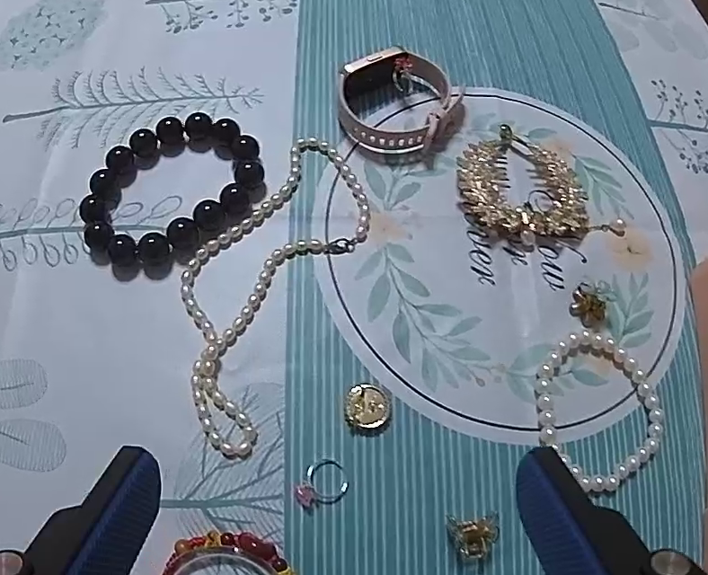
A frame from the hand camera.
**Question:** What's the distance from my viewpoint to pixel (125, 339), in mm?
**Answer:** Around 234 mm.

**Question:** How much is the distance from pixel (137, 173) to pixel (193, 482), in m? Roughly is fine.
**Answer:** Roughly 0.16 m in a straight line.

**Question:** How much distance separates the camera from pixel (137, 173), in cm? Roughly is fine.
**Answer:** The camera is 27 cm from pixel (137, 173).

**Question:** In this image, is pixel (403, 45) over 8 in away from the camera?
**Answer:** Yep.

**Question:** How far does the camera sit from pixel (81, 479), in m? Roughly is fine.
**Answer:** It's 0.21 m away.

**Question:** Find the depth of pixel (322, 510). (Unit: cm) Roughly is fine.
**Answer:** The camera is 21 cm from pixel (322, 510).

